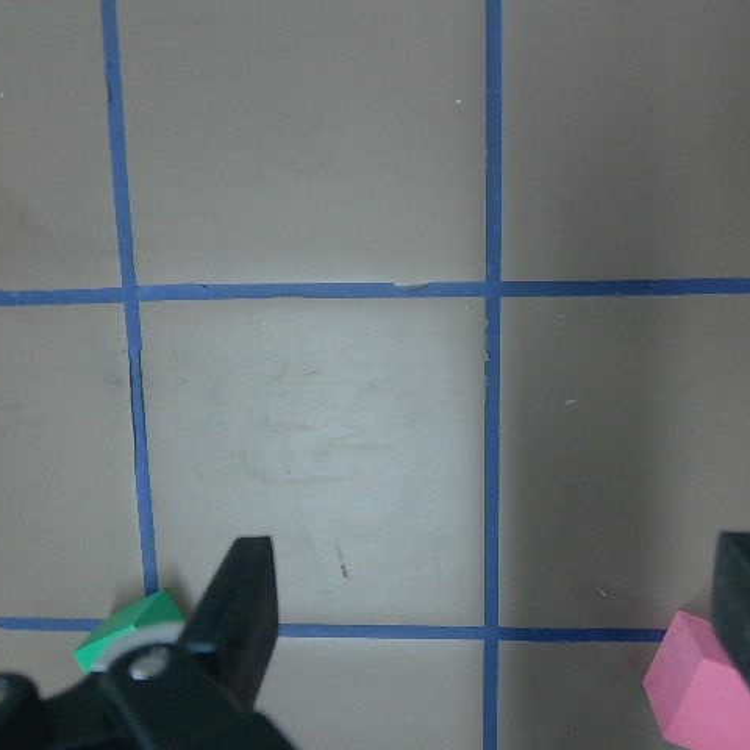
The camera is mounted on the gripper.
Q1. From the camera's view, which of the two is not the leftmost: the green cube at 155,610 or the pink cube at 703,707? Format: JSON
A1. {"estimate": "the pink cube"}

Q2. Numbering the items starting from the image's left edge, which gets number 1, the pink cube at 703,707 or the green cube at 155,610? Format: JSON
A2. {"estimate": "the green cube"}

